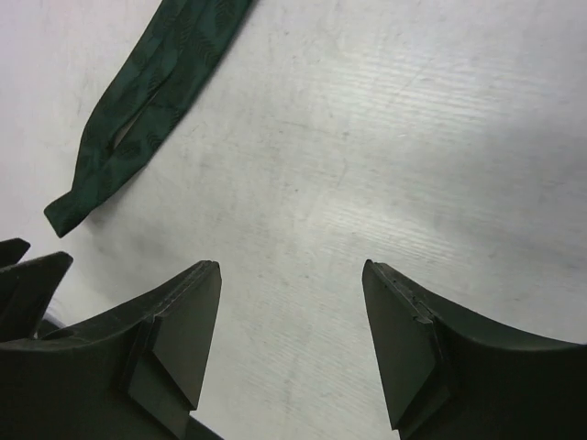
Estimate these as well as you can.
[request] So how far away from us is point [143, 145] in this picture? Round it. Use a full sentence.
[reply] From the viewpoint of this photo, point [143, 145] is 0.32 m away.
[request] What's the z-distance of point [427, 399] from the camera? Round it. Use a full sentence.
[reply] The image puts point [427, 399] at a depth of 0.08 m.
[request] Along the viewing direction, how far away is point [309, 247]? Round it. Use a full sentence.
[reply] The distance from the camera to point [309, 247] is 0.27 m.
